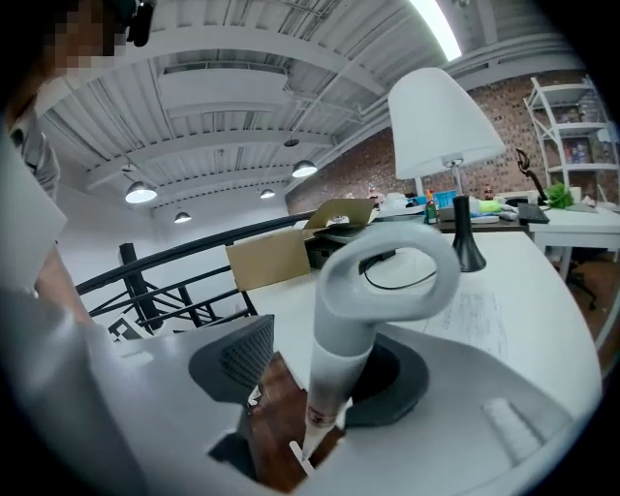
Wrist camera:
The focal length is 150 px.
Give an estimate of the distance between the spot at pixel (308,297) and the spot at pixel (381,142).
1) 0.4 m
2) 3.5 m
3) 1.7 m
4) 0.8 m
2
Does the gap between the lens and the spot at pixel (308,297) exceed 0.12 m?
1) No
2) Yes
2
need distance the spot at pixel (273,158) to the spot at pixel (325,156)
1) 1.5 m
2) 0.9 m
1
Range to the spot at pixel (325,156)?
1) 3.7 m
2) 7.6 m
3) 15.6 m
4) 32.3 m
1
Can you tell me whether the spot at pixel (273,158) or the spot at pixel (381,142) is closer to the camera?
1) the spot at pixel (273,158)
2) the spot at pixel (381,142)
2
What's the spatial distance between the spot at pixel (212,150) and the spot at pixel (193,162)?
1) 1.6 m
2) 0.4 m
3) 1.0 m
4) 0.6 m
4
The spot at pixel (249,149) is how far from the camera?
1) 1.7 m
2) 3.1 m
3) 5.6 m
2
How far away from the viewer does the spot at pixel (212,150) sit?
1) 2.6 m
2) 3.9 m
1
